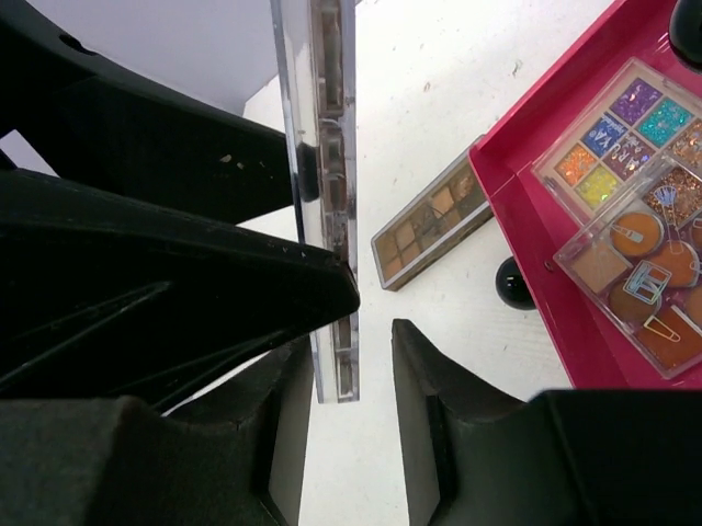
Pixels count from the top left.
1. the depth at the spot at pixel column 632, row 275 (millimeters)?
187mm
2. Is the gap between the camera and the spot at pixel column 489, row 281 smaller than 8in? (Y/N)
N
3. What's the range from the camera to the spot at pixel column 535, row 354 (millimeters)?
238mm
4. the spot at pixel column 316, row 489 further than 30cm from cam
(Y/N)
Y
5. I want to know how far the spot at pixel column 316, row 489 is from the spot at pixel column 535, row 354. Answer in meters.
0.239m
